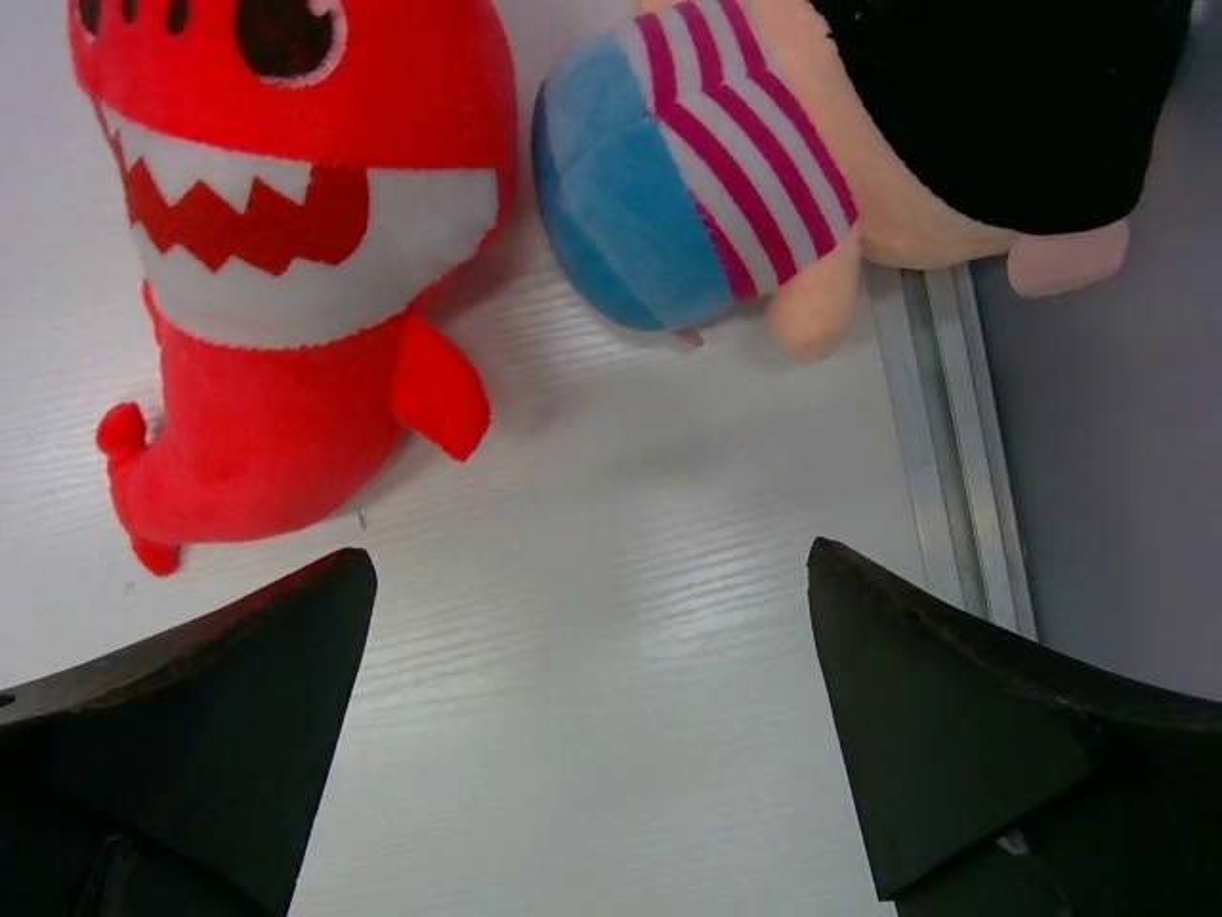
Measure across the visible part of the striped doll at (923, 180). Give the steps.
Real size ~ 14.9 cm
Opposite edges: (537, 180), (1140, 180)
Size in the image = 1140 - 537 = 603 px
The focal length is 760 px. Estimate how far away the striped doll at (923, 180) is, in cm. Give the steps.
Distance from the camera = focal length * real size / size in the image = 760 * 14.9 / 603 = 18.8 cm
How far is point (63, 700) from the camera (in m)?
0.076
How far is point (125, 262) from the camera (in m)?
0.258
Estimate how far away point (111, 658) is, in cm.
9.1
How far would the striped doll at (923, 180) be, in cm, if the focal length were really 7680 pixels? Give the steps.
Distance from the camera = focal length * real size / size in the image = 7680 * 14.9 / 603 = 189.8 cm
